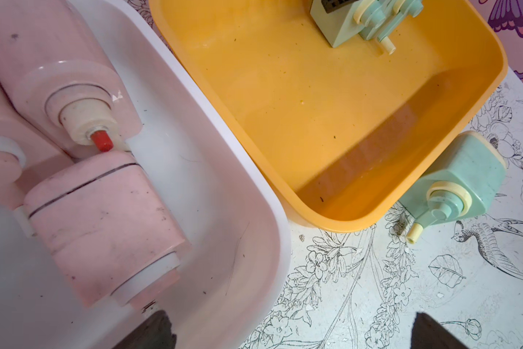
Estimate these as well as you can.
How far left/right, up/down and in/out from the fingertips is the yellow bin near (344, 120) (cm)? Return JSON. Count right and down and forward as positive.
Answer:
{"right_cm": 6.0, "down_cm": -2.4, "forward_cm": 22.3}
Is the gripper going to be short of the white tray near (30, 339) even after moving 2 cm in the direction it points? Return JSON.
Answer:
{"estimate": true}
Sideways distance, fingertips to the white tray (cm)? Return JSON. Use signs: + is right.
Answer:
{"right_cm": -17.1}
